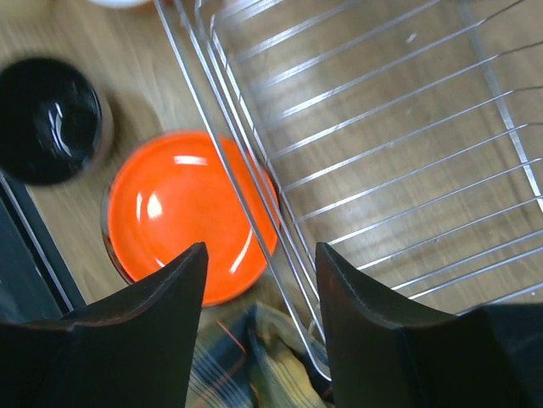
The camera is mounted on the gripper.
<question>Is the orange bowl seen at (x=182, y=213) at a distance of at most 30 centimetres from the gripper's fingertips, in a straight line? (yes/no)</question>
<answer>Yes.</answer>
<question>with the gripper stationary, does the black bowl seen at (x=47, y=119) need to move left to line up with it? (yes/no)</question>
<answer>No.</answer>
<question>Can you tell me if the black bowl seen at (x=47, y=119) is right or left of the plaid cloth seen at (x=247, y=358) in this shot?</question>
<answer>Left.</answer>
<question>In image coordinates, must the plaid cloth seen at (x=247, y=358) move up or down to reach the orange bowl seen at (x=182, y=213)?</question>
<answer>Up.</answer>
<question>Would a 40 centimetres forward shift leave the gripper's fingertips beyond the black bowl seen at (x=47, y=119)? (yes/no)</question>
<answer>Yes.</answer>
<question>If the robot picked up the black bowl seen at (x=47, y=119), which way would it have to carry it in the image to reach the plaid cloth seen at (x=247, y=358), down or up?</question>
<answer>Down.</answer>
